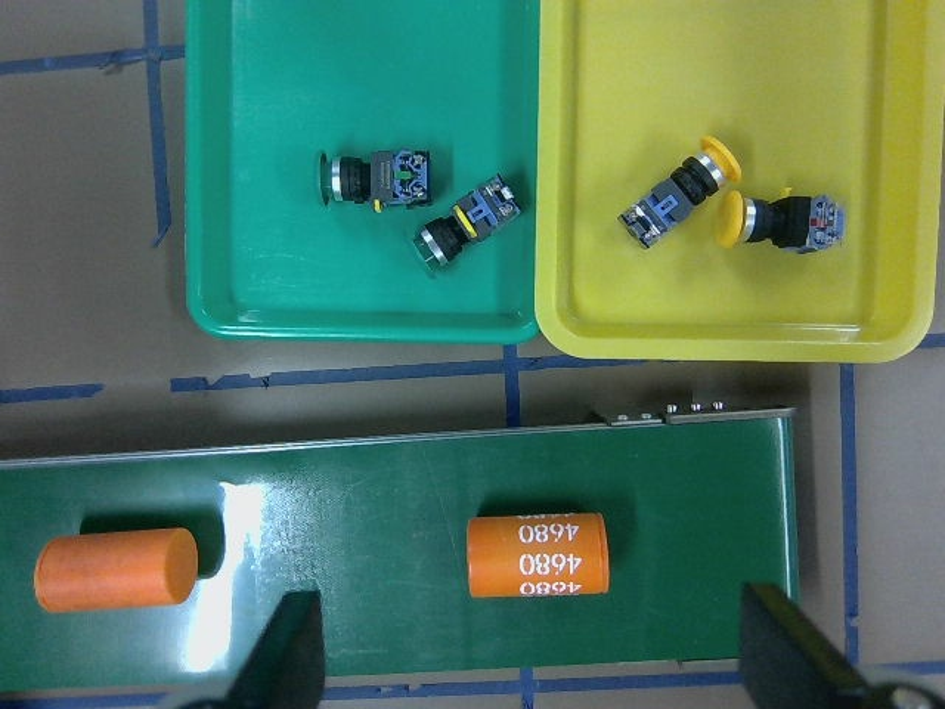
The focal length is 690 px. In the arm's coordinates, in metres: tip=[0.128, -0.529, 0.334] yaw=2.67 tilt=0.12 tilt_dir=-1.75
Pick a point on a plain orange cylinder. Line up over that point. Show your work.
Plain orange cylinder: at (115, 569)
Going straight down, the gripper lands at: (512, 449)
Error right in the image ≈ -0.241 m
Error up in the image ≈ -0.066 m
Image right, in the arm's axes = (cos(yaw), sin(yaw)) = (cos(2.67), sin(2.67)) = (-0.891, 0.454)
Image up, in the arm's axes = (-sin(yaw), cos(yaw)) = (-0.454, -0.891)
Move = error right · image right + error up · image up = -0.241 · (-0.891, 0.454) + (-0.066) · (-0.454, -0.891) = (0.245, -0.051) m
Goal = tip + move = (0.128, -0.529) + (0.245, -0.051) = (0.373, -0.580) m
Length of the move = √(0.245² + (-0.051)²) = 0.250 m
Already lined up (within 0.02 m)? 0.250 ≥ 0.02, so no
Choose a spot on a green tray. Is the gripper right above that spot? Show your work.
Green tray: at (290, 80)
Going straight down, the gripper lands at: (512, 449)
Error right in the image ≈ -0.150 m
Error up in the image ≈ 0.257 m
Image right, in the arm's axes = (cos(yaw), sin(yaw)) = (cos(2.67), sin(2.67)) = (-0.891, 0.454)
Image up, in the arm's axes = (-sin(yaw), cos(yaw)) = (-0.454, -0.891)
Move = error right · image right + error up · image up = -0.150 · (-0.891, 0.454) + 0.257 · (-0.454, -0.891) = (0.017, -0.297) m
Goal = tip + move = (0.128, -0.529) + (0.017, -0.297) = (0.145, -0.826) m
Length of the move = √(0.017² + (-0.297)²) = 0.297 m
Lined up (within 0.02 m)? 0.297 ≥ 0.02, so no
